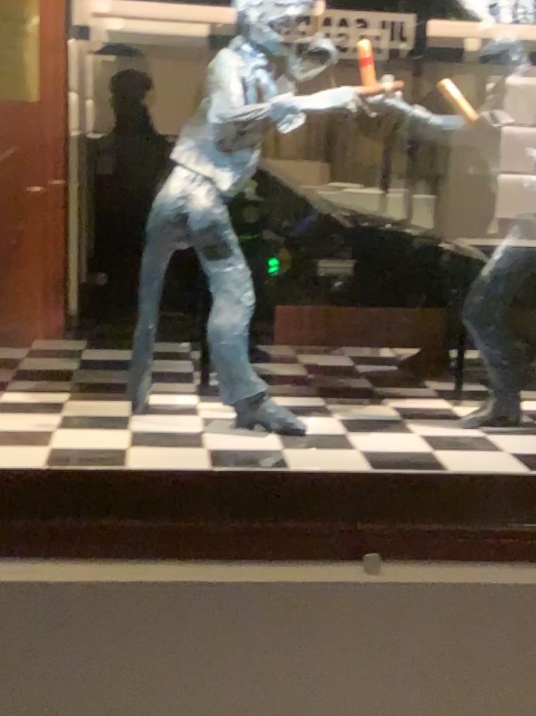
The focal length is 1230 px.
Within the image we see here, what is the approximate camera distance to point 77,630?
2.12m

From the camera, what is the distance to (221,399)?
8.38ft

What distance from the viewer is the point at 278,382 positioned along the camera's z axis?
3.32 m

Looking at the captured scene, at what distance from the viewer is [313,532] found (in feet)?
7.42

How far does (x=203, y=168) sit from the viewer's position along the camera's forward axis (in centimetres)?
216

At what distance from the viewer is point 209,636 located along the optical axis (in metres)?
2.15

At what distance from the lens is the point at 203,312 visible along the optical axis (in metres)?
2.56

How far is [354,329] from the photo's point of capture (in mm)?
3875
